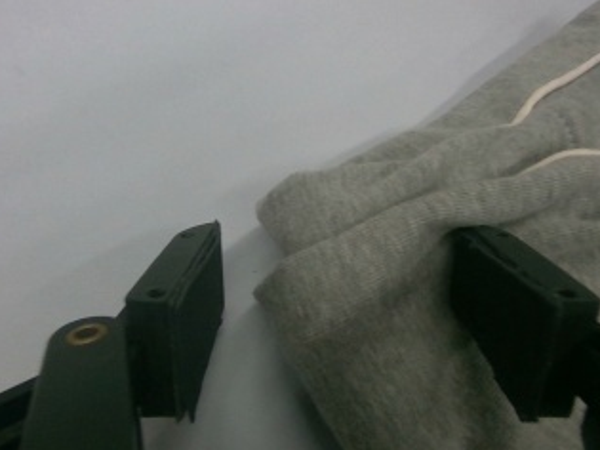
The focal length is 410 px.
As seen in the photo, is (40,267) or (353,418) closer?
(353,418)

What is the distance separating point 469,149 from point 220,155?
72mm

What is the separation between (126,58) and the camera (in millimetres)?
140

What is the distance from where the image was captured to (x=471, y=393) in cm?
8.5

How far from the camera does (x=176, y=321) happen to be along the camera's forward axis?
6.6cm

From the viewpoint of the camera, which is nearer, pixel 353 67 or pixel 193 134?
pixel 193 134

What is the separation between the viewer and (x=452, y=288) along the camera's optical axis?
0.089 m

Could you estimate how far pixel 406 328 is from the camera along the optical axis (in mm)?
83

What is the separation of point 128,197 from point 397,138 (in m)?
0.077

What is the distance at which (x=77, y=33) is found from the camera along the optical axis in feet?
0.465

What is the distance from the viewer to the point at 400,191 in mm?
89

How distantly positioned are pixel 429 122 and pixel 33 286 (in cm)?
12.9

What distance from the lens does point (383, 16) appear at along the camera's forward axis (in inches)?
6.63

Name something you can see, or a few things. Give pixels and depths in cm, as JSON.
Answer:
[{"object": "garment", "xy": [471, 187], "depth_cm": 8.9}]

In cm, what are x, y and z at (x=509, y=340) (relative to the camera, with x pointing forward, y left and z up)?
(7.3, -3.8, -2.1)

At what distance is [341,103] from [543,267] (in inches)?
3.62

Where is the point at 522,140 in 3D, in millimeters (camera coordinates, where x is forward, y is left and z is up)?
(100, -55, 21)

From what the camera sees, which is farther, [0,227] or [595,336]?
[0,227]
